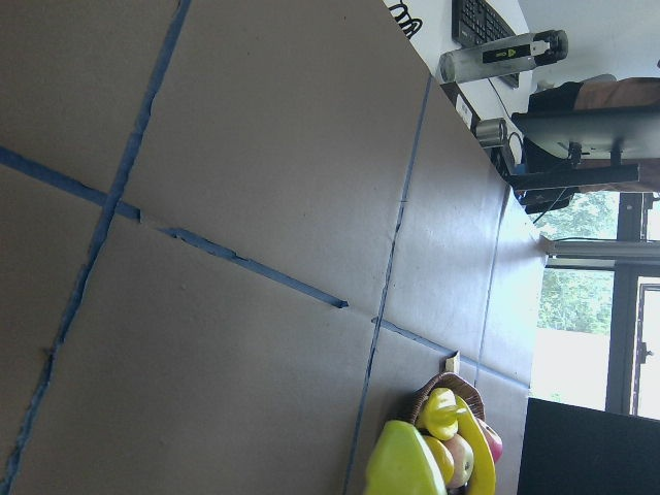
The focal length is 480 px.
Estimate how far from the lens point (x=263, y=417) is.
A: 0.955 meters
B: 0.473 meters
B
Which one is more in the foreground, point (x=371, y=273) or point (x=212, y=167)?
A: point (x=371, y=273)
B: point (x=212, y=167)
B
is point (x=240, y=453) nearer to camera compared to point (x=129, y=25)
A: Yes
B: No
B
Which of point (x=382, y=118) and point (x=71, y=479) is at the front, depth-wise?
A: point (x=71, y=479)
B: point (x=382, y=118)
A
